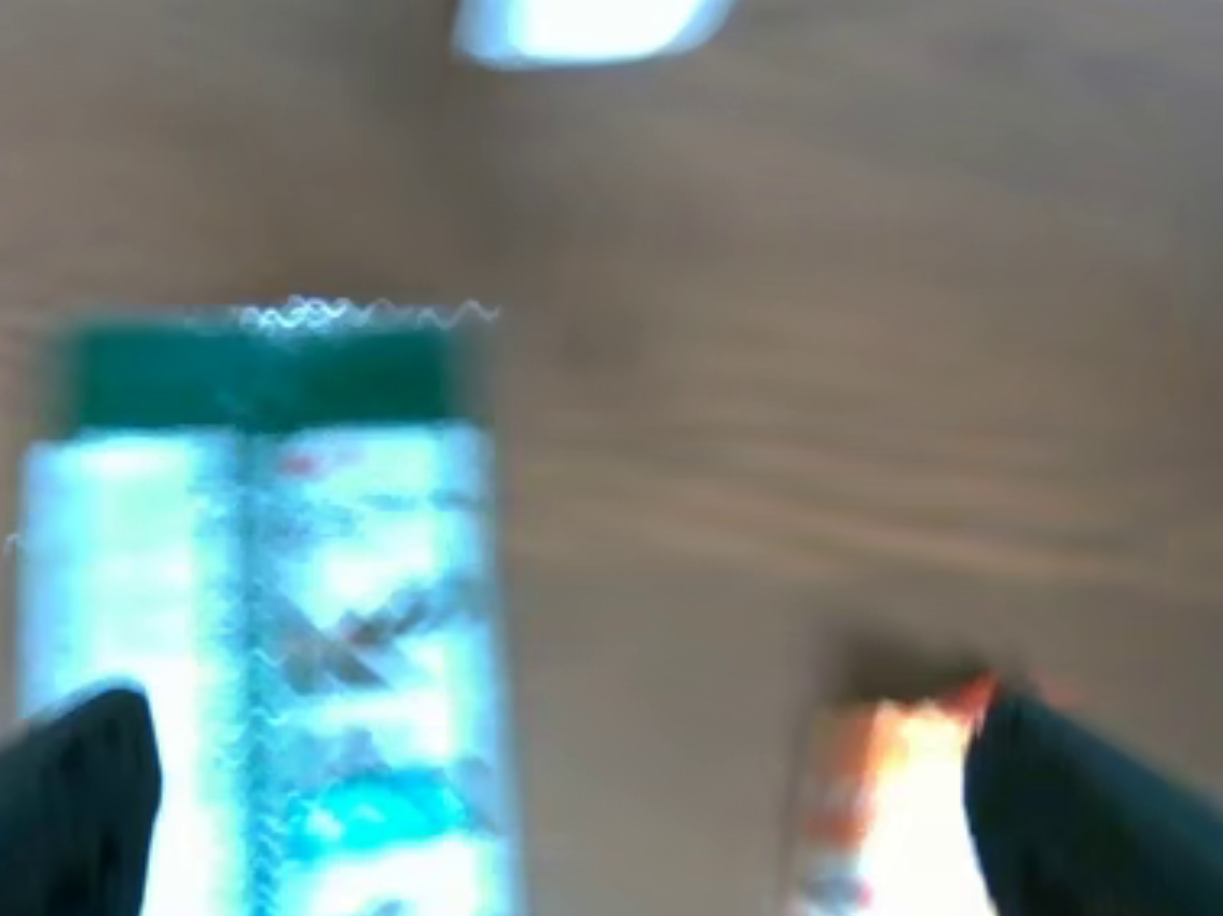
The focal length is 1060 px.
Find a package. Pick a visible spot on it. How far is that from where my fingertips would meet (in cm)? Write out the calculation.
Where the fingertips would meet: at (544, 741), depth ≈ 9.5 cm
Package: at (257, 483), depth ≈ 35.2 cm
Forward = object depth − fingertip depth = 35.2 − 9.5 = 25.7 cm
Right of the fingertips ≈ -9.9 cm
Down from the fingertips ≈ 0.5 cm
Total distance = √(forward² + right² + down²) = √(25.7² + (-9.9)² + 0.5²) = 27.5 cm
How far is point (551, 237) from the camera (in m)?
0.42
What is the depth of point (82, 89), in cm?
37.9
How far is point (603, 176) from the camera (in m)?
0.44
